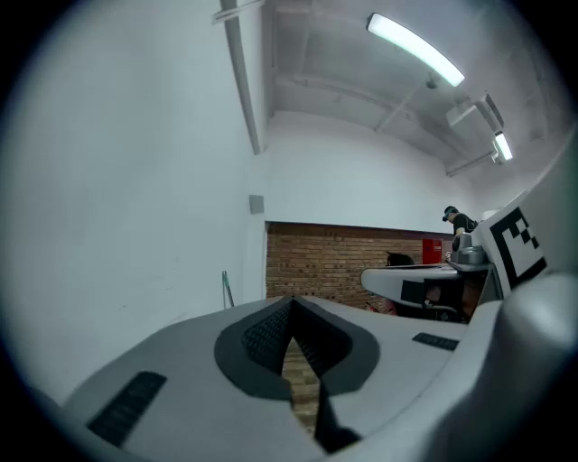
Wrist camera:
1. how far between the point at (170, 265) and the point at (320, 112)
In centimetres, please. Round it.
approx 233 cm
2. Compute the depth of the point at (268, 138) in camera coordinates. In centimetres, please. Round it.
Estimated at 149 cm.
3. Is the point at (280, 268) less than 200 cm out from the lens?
yes
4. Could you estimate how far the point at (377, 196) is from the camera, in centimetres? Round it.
157 cm from the camera.
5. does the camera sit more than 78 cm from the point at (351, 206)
yes
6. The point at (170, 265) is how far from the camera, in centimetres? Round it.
Roughly 33 cm from the viewpoint.
